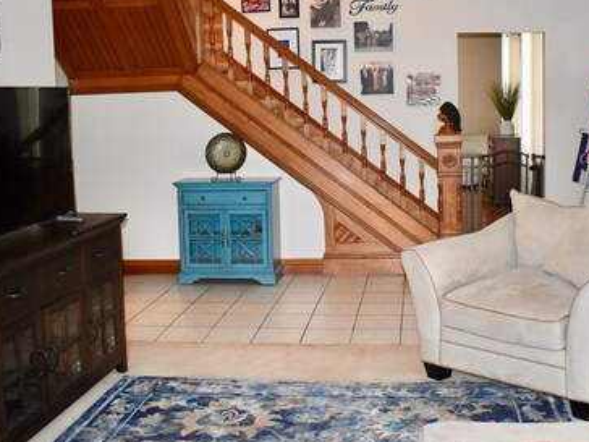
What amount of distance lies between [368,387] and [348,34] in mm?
4424

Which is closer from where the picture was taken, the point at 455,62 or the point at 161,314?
the point at 161,314

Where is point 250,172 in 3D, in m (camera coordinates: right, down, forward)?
(-0.38, -0.42, 7.26)

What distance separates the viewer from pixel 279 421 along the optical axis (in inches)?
160

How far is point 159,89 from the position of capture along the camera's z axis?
7.08m

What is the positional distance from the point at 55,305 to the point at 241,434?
1.09 meters

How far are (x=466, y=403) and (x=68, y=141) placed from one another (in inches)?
99.9

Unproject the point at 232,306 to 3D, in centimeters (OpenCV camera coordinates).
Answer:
(-46, 64, 628)

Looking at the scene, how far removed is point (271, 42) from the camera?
280 inches

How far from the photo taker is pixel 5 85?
4565 millimetres

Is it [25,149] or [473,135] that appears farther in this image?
[473,135]

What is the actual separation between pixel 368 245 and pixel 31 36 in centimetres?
341

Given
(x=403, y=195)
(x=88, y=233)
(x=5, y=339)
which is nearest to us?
(x=5, y=339)

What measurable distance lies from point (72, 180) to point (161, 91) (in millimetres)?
2596

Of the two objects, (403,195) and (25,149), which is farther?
(403,195)

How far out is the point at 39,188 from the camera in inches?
171

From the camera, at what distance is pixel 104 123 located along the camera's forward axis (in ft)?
24.2

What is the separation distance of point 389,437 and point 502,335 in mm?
793

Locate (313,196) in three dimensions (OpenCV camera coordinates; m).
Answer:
(0.16, -0.21, 7.22)

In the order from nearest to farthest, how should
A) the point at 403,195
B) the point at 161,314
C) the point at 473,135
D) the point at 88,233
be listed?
the point at 88,233, the point at 161,314, the point at 403,195, the point at 473,135

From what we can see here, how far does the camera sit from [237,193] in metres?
6.85

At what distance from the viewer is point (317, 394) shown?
4379 millimetres

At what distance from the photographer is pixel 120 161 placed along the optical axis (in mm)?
7397
